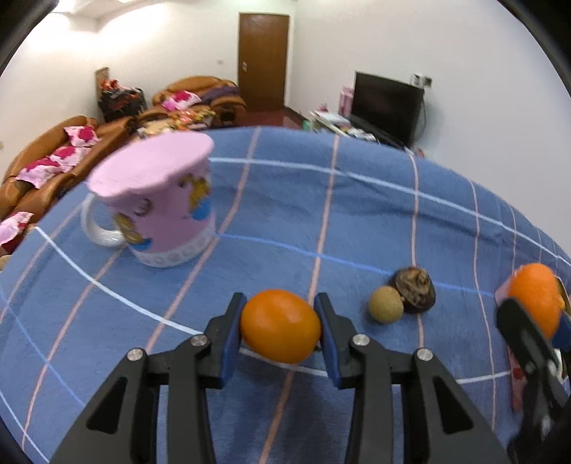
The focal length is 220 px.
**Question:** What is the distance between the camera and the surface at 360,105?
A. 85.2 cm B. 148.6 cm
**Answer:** B

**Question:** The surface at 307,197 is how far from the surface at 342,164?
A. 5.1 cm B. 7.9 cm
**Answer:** A

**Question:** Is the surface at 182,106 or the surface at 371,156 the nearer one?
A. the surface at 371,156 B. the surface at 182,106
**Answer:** A

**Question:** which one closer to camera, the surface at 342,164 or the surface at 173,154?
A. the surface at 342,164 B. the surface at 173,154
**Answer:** B

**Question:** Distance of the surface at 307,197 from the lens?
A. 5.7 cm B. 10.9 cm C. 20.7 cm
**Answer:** C

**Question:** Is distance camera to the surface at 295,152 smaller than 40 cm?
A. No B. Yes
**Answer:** B

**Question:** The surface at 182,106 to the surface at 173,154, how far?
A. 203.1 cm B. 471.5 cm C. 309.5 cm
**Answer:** C

